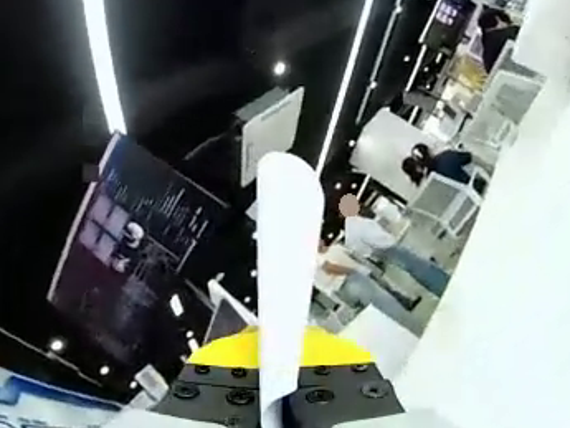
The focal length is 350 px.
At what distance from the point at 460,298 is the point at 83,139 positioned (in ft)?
8.36

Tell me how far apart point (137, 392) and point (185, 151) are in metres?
3.84

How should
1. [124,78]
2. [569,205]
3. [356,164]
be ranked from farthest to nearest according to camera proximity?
[356,164] → [124,78] → [569,205]

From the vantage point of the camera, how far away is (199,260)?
807mm

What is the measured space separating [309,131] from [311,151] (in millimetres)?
458

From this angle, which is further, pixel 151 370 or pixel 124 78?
pixel 151 370

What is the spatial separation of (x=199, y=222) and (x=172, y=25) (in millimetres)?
2019

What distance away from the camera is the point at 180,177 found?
785mm

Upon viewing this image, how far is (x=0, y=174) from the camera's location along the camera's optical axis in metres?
1.81

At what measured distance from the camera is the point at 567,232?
292 mm

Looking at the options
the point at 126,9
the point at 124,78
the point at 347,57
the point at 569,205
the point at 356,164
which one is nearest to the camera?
the point at 569,205

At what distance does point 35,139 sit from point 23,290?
60.15 inches

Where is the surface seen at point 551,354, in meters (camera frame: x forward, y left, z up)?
(0.203, -0.212, -0.121)

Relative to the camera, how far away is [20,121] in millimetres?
1731

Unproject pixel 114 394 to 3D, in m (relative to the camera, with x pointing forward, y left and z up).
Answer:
(4.255, 2.482, -2.773)

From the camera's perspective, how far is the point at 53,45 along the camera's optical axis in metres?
1.59

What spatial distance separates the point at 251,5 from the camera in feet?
8.42

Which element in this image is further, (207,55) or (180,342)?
(180,342)

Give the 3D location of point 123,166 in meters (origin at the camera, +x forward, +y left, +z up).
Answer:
(0.793, 0.402, 0.111)

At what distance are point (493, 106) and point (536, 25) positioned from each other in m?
0.49

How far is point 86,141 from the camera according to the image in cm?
225.6

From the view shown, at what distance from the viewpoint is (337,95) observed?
452.8 cm

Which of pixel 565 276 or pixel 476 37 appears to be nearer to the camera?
pixel 565 276
